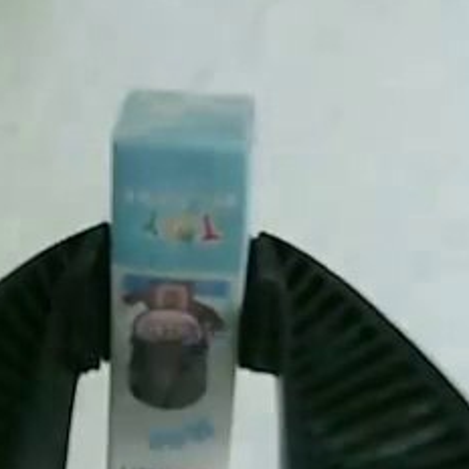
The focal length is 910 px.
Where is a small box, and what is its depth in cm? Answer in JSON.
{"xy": [178, 223], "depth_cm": 11.7}
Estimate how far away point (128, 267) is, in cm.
11.9
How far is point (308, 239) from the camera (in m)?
0.270
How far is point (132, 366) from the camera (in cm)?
12.4
